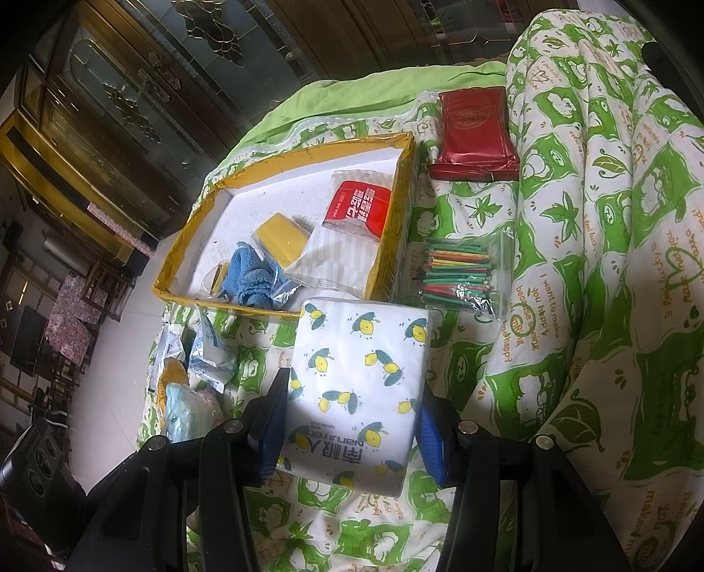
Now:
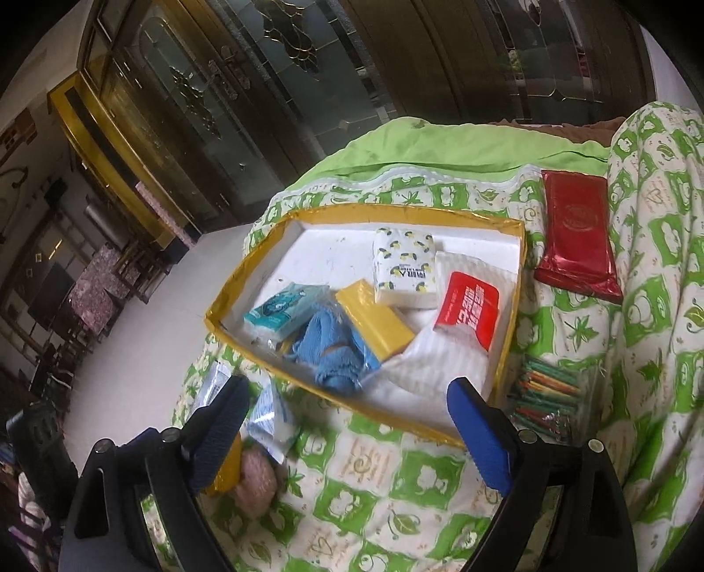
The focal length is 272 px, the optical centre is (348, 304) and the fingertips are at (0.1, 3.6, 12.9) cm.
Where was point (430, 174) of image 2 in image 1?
[334, 119]
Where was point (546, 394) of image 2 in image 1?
[451, 268]
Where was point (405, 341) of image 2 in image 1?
[303, 245]
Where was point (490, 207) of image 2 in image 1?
[387, 132]
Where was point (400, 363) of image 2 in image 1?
[299, 263]
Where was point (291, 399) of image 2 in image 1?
[228, 336]
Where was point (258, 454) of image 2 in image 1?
[205, 391]
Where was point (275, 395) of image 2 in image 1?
[205, 324]
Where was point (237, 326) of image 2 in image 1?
[183, 290]
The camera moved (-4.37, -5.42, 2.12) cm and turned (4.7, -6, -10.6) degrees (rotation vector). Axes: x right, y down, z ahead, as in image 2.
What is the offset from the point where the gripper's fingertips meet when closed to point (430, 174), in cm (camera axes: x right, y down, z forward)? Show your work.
Same point in image 1: (334, 119)
Lens distortion: too large to triangulate
Depth by eye: about 28.4 cm
Right of the camera: about 9.8 cm
Down from the camera: about -15.4 cm
From the fingertips = (right, down, depth) - fingertips = (9.8, -15.4, 28.4) - (0.1, 3.6, 12.9) = (9.7, -19.0, 15.5) cm
Is that point where the fingertips would close? no
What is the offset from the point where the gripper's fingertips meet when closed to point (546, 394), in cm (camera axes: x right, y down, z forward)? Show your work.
Same point in image 1: (451, 268)
Lens distortion: too large to triangulate
Depth by eye: about 13.2 cm
Right of the camera: about 12.7 cm
Down from the camera: about 5.8 cm
From the fingertips = (right, down, depth) - fingertips = (12.7, 5.8, 13.2) - (0.1, 3.6, 12.9) = (12.6, 2.2, 0.3) cm
Is that point where the fingertips would close? no
